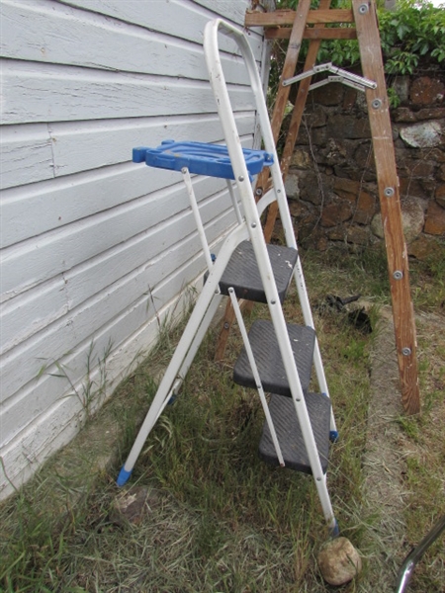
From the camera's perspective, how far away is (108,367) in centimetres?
197

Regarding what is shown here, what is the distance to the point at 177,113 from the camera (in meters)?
2.11

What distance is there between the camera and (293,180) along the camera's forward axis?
3719mm

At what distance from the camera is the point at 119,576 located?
53.5 inches

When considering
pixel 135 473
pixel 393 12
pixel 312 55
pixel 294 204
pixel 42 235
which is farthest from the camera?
pixel 294 204

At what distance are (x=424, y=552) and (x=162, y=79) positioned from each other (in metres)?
2.12

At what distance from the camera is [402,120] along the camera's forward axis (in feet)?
10.6

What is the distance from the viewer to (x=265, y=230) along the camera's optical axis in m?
2.36

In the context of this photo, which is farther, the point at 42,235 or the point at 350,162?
the point at 350,162

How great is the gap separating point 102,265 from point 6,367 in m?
0.56

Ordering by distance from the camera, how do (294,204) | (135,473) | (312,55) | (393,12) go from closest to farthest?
1. (135,473)
2. (312,55)
3. (393,12)
4. (294,204)

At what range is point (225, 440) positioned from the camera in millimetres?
1759

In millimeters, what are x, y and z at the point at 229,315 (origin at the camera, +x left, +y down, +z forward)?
(-39, 103, 2275)

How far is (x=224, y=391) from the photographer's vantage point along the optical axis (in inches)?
81.0

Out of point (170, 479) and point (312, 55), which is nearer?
point (170, 479)

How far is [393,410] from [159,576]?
4.53ft

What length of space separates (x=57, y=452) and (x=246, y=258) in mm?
1087

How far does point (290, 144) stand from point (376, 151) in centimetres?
52

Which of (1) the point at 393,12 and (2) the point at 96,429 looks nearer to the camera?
(2) the point at 96,429

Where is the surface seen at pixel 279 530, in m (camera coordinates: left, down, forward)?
(-0.20, 0.82, 1.51)

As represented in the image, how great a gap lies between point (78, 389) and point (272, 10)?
2.84m

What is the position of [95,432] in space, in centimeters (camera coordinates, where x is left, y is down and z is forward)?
(54, 57, 181)

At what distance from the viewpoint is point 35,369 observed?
151 cm
